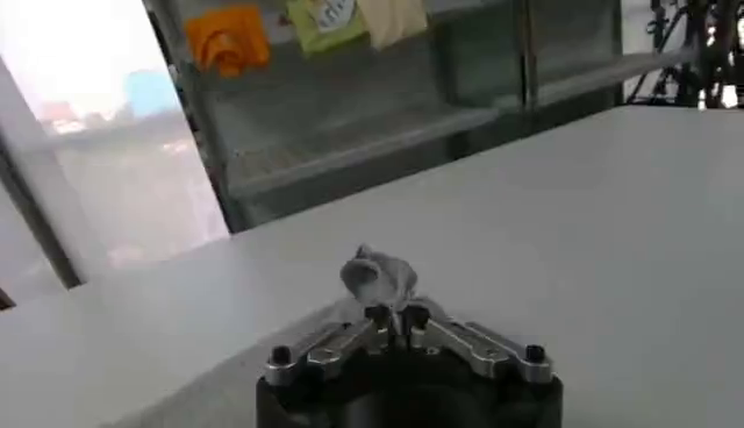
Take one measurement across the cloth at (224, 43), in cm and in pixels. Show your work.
True size ≈ 17.9 cm
Endpoints: (193, 53), (264, 31)
Apparent size = √((264 − 193)² + (53 − 31)²) = 74 px
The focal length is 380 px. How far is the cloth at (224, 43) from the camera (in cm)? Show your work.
Depth = focal length × true size / apparent size = 380 × 17.9 / 74 = 91.9 cm
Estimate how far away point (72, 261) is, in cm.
150.1
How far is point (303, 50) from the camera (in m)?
0.986
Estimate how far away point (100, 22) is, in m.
1.297
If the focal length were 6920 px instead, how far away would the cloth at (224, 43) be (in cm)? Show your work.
Depth = focal length × true size / apparent size = 6920 × 17.9 / 74 = 1673.9 cm
